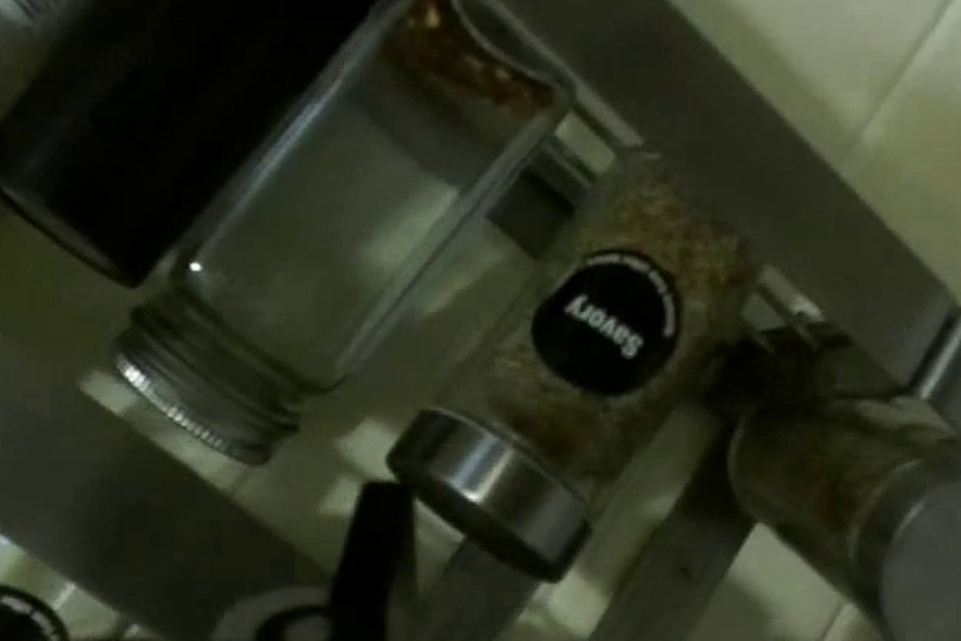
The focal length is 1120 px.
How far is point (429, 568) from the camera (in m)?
0.29
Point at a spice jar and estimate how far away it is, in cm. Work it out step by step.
Position in the image: (562, 395)
Opposite edges: (514, 310), (662, 424)
Size in pixels = √((662 - 514)² + (424 - 310)²) = 187 px
Real size ≈ 4.0 cm
Depth = focal length · real size / size in pixels = 1120 · 4.0 / 187 = 24.0 cm
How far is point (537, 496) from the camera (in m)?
0.22
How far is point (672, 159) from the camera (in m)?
0.22
